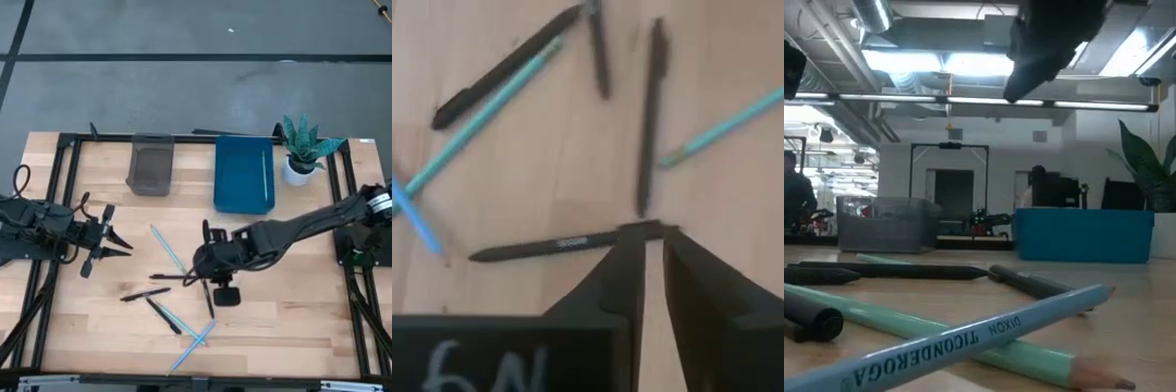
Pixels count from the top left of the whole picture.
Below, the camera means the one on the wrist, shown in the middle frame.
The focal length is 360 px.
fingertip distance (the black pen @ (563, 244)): 136 millimeters
